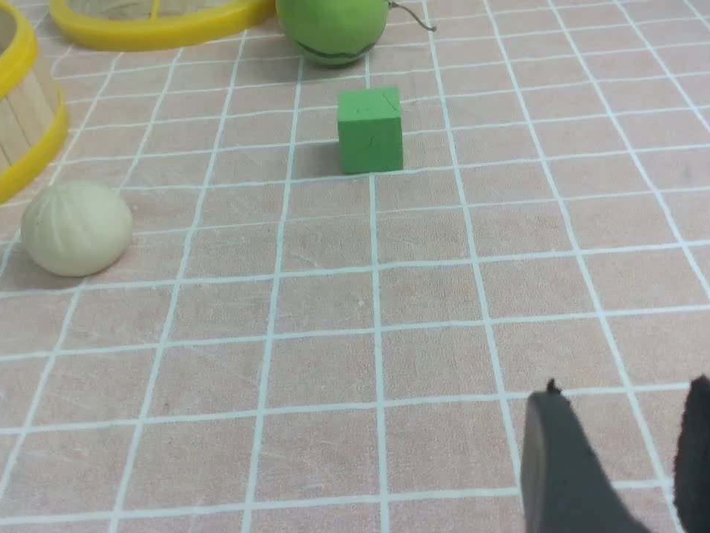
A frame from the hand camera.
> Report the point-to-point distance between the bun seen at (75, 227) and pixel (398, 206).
0.161 metres
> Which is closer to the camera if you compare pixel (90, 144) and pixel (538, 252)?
pixel (538, 252)
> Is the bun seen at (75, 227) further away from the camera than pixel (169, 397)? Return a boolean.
true
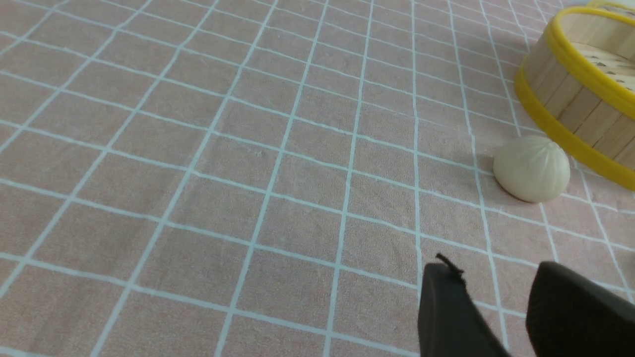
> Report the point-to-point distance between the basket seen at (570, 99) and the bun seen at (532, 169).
0.113 metres
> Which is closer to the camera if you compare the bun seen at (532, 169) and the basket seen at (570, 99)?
the bun
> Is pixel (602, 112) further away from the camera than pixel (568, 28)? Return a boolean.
false
